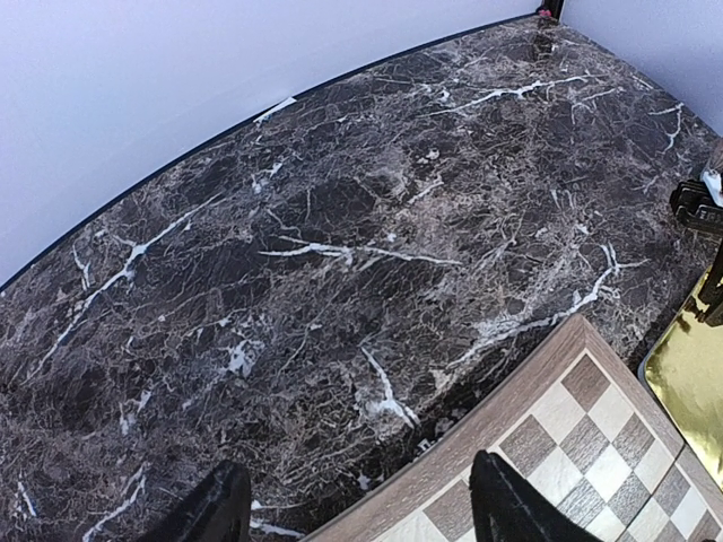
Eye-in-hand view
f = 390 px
Prompt: the depth at pixel (177, 95)? Round it. Tell me briefly.
Response: Relative to the camera, pixel (177, 95) sits at a depth of 36cm.

Prompt: the depth at pixel (164, 244)? Round it. Tell me briefly.
Response: Relative to the camera, pixel (164, 244) sits at a depth of 34cm.

Prompt: the depth at pixel (443, 246)? Round it. Tell me briefly.
Response: Relative to the camera, pixel (443, 246) sits at a depth of 32cm.

Prompt: the depth at pixel (259, 272)? Round it. Tell me briefly.
Response: Relative to the camera, pixel (259, 272) sits at a depth of 32cm.

Prompt: the depth at pixel (613, 448)? Round it. Tell me briefly.
Response: Relative to the camera, pixel (613, 448) sits at a depth of 20cm.

